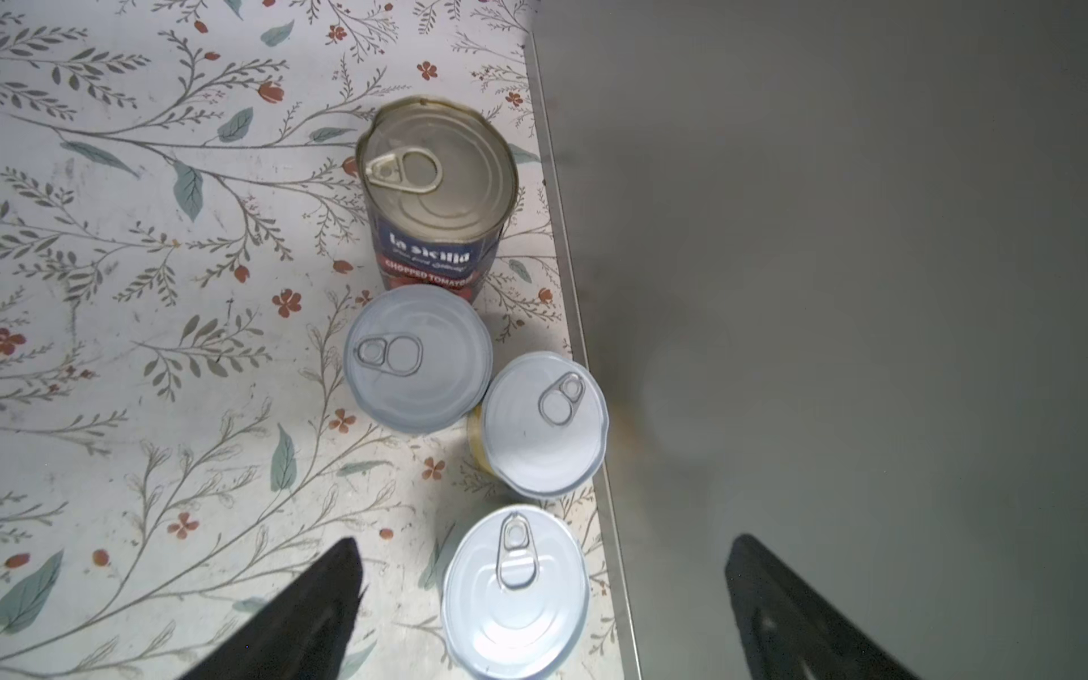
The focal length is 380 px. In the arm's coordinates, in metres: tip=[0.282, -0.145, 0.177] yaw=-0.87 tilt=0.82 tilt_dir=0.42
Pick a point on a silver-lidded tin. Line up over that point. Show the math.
Silver-lidded tin: at (514, 594)
Going straight down, the gripper lands at: (479, 517)
Error right in the picture: about 0.018 m
Error up in the picture: about -0.034 m
Picture right, in the arm's axes = (cos(yaw), sin(yaw)) = (cos(-0.87), sin(-0.87)) = (0.645, -0.764)
Picture up, in the arm's axes = (-sin(yaw), cos(yaw)) = (0.764, 0.645)
Move = error right * picture right + error up * picture up = 0.018 * (0.645, -0.764) + (-0.034) * (0.764, 0.645) = (-0.014, -0.036) m
Target = tip + move = (0.282, -0.145) + (-0.014, -0.036) = (0.268, -0.181) m
Distance to move = sqrt((-0.014)^2 + (-0.036)^2) = 0.039 m
Already lined up (within 0.02 m)? 0.039 >= 0.02, so no
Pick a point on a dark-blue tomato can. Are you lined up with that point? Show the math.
Dark-blue tomato can: at (438, 194)
Going straight down, the gripper lands at: (479, 517)
Error right in the picture: about -0.032 m
Error up in the picture: about 0.136 m
Picture right, in the arm's axes = (cos(yaw), sin(yaw)) = (cos(-0.87), sin(-0.87)) = (0.645, -0.764)
Picture up, in the arm's axes = (-sin(yaw), cos(yaw)) = (0.764, 0.645)
Move = error right * picture right + error up * picture up = -0.032 * (0.645, -0.764) + 0.136 * (0.764, 0.645) = (0.083, 0.112) m
Target = tip + move = (0.282, -0.145) + (0.083, 0.112) = (0.365, -0.033) m
Distance to move = sqrt(0.083^2 + 0.112^2) = 0.139 m
Lined up (within 0.02 m)? 0.139 >= 0.02, so no
